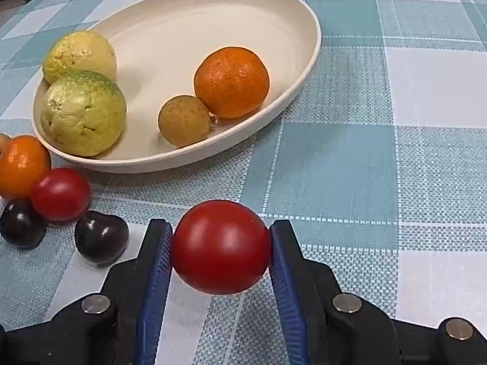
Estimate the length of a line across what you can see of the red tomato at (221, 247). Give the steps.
Actual span ≈ 3.0 cm
Opposite edges: (221, 200), (221, 293)
Apparent span = 293 - 200 = 93 px
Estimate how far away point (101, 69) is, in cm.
26.6
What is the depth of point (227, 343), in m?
0.14
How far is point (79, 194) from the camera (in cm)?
20.0
